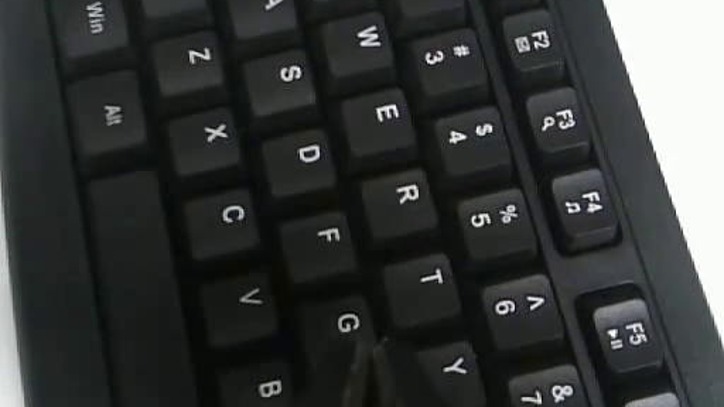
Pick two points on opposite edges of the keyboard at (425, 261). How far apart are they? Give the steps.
Physical size: about 14.6 cm
Opposite edges: (10, 261), (690, 261)
Size in pixels = 690 - 10 = 680 px
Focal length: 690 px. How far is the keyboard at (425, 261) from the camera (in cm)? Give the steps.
Depth = focal length * physical size / size in pixels = 690 * 14.6 / 680 = 14.8 cm
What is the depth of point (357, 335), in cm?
14.3
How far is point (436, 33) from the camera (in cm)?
15.8
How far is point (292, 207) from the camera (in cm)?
15.0
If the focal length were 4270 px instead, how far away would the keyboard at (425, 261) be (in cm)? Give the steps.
Depth = focal length * physical size / size in pixels = 4270 * 14.6 / 680 = 91.7 cm
